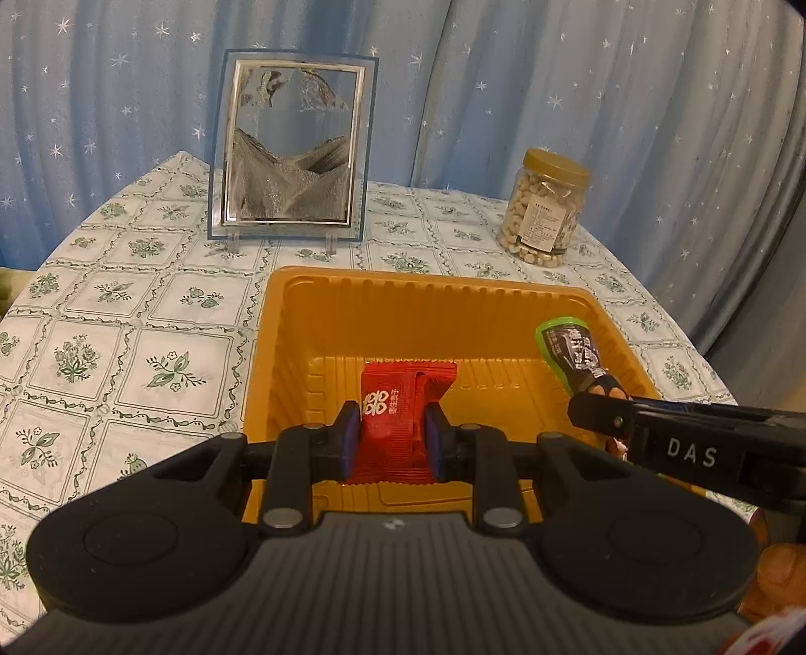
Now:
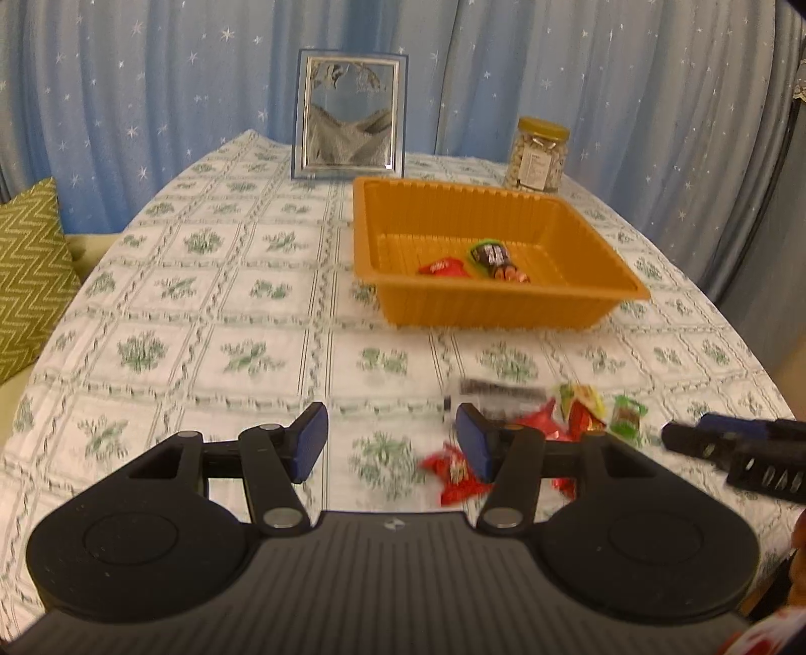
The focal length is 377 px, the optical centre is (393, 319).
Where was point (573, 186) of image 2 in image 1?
[581, 234]
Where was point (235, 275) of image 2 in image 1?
[102, 438]
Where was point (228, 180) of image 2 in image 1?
[135, 233]
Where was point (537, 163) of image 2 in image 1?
[546, 217]
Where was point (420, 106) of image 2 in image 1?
[395, 124]
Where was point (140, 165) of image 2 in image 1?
[66, 190]
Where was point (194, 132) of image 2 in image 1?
[124, 152]
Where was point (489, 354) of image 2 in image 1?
hidden
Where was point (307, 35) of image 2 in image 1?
[256, 30]
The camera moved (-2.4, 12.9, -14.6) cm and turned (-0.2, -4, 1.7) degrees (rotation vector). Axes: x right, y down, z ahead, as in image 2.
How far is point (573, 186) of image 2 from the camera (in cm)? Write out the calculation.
Same point in image 1: (581, 234)
Lens distortion: too large to triangulate
Estimated depth ≈ 72.1 cm
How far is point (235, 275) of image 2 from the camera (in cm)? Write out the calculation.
Same point in image 1: (102, 438)
Lens distortion: too large to triangulate
Estimated depth ≈ 34.9 cm
